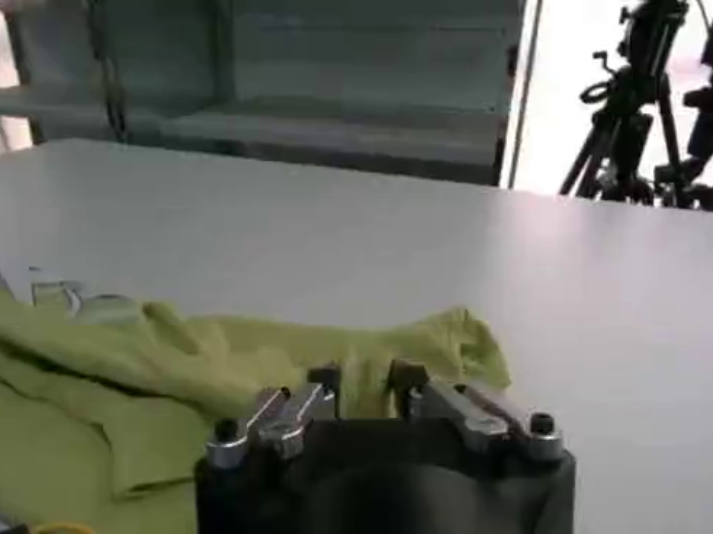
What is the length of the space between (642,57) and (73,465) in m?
1.149

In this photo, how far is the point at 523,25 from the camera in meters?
0.822

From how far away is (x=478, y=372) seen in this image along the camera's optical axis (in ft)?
0.962

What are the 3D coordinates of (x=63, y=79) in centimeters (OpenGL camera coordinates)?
(-110.2, 70.5, -180.4)

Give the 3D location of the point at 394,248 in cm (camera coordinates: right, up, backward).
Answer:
(3.6, 1.7, -46.3)

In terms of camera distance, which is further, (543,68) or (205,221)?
(543,68)

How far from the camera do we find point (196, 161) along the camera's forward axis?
2.381 ft

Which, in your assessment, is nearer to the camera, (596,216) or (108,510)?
(108,510)

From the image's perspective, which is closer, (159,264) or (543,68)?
(159,264)

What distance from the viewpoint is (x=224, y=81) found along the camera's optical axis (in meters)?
1.537

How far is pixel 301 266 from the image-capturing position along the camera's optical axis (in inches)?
16.99

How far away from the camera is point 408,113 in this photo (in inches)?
50.64

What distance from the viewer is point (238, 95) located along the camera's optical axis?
5.139 ft

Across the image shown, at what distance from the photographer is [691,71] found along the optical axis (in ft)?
3.822

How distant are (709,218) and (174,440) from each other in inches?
22.91

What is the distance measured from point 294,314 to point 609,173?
0.886 metres

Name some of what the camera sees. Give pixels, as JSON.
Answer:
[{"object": "cloth", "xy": [359, 380]}]

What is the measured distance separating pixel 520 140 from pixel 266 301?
3.706 ft
